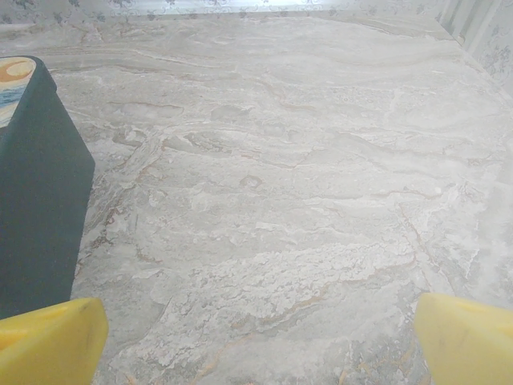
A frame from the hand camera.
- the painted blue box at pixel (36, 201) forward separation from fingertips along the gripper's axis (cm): 6
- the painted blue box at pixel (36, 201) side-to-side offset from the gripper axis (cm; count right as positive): -10
